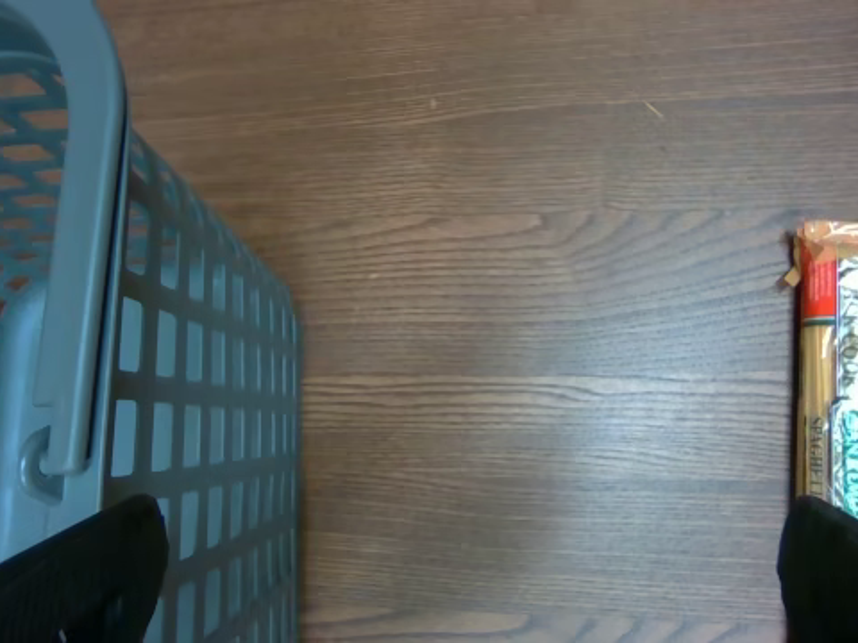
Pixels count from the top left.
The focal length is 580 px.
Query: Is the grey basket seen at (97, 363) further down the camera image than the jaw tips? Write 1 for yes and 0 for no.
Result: 0.
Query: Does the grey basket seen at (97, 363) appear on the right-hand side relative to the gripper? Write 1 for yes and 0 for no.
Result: 0
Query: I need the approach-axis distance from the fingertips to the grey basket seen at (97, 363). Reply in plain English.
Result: Looking down the gripper's axis, the fingertips are behind the grey basket seen at (97, 363) by 70 millimetres.
